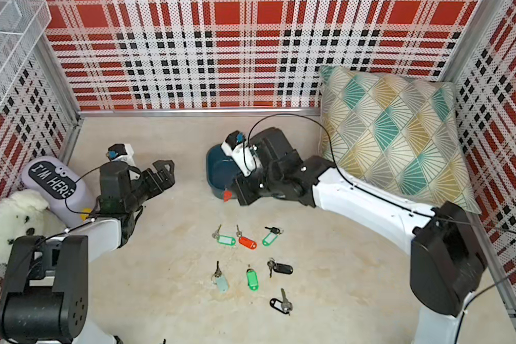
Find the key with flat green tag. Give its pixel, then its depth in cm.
(229, 241), 94.8 cm
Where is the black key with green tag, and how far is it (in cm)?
(270, 237), 95.4 cm
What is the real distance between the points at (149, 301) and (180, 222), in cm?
20.9
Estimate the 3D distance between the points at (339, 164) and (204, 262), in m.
0.42
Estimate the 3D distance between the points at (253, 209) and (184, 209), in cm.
18.7
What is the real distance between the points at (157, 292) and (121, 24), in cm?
70.8
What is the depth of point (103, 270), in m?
0.91
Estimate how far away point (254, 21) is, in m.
1.04
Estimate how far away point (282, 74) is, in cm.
119.5
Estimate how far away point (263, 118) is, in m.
0.79
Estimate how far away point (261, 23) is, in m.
1.05
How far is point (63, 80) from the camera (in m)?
1.17
